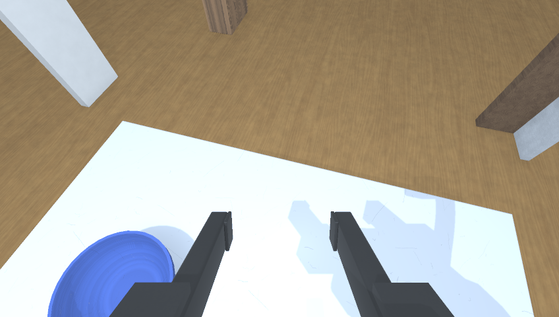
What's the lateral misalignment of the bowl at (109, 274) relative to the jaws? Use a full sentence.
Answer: Taken left-right from the claw, the bowl is located 182mm to the left.
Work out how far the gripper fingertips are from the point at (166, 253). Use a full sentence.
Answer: The Euclidean distance from the gripper fingertips to the point at (166, 253) is 145mm.
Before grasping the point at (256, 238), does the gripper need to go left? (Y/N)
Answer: Y
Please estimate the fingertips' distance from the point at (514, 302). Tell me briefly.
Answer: Measured from the fingertips, the point at (514, 302) is 274mm away.
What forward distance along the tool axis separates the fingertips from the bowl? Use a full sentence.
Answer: The approach-axis offset between the TCP and the bowl is 74mm.
